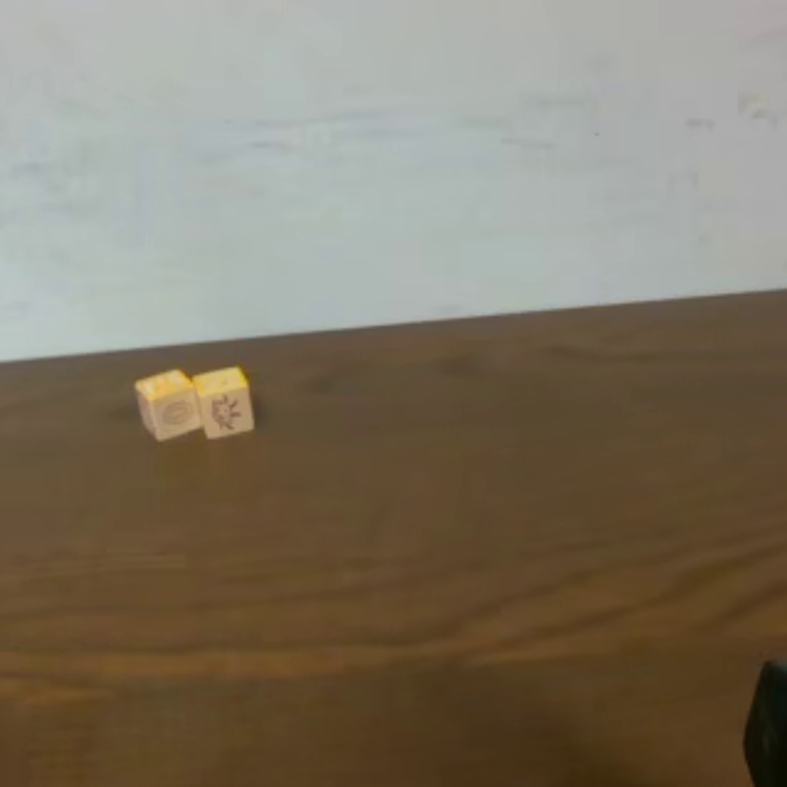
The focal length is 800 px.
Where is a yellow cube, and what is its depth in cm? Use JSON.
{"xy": [220, 386], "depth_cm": 47.7}
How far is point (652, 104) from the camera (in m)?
0.523
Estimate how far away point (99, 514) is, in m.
0.428
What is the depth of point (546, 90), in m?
0.517
